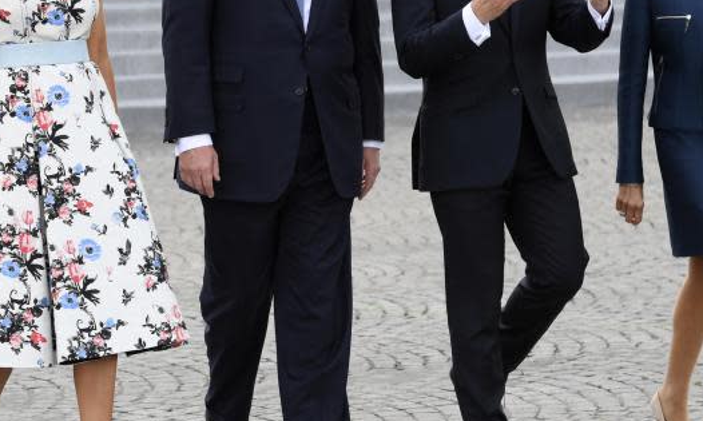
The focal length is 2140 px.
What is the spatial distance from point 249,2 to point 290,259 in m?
0.72

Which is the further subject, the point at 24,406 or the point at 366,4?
the point at 24,406

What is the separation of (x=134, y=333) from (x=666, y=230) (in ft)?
18.5

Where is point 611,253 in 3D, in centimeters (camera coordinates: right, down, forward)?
(124, 20, 1027)

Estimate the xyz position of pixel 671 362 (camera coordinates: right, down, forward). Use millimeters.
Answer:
(938, 446, 6321)

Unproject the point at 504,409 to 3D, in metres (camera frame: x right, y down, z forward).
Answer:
(0.46, 0.60, 6.53)

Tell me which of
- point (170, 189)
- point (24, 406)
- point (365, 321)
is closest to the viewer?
point (24, 406)

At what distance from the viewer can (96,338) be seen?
5.61m

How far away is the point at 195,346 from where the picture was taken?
8.27 m

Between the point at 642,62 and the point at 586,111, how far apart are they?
11.2 metres

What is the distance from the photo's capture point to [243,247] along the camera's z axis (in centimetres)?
597

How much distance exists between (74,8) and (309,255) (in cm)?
94

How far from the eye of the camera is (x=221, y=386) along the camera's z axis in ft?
20.2

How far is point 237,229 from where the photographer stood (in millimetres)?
5951

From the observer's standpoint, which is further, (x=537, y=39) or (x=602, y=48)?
(x=602, y=48)

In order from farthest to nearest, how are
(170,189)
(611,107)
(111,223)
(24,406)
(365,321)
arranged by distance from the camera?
1. (611,107)
2. (170,189)
3. (365,321)
4. (24,406)
5. (111,223)

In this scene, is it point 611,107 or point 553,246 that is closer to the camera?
point 553,246

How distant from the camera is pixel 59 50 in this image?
18.8 feet

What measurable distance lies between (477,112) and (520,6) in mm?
329

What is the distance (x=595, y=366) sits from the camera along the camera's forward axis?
7.70m

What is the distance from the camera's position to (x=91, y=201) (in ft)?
18.6

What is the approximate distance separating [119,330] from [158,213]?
6.30 metres

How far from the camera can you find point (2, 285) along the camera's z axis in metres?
5.62
